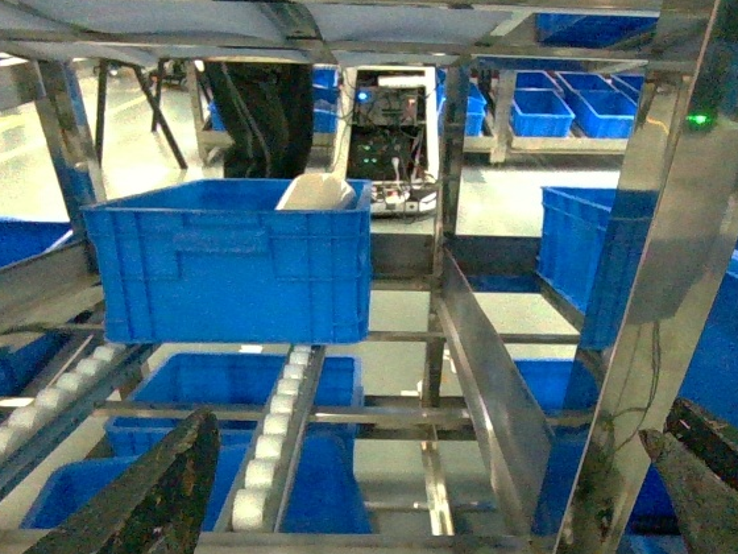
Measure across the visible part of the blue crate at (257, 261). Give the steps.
Real span ≈ 30.6 cm
Edges: (99, 261), (369, 261)
Apparent span = 369 − 99 = 270 px
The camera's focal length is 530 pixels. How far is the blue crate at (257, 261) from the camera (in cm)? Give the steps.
Distance from the camera = focal length × real span / apparent span = 530 × 30.6 / 270 = 60.1 cm
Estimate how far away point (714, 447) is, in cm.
8.7
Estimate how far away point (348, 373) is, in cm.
111.7
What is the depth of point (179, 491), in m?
0.08
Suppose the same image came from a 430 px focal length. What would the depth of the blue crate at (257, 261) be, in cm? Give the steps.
Distance from the camera = focal length × real span / apparent span = 430 × 30.6 / 270 = 48.7 cm
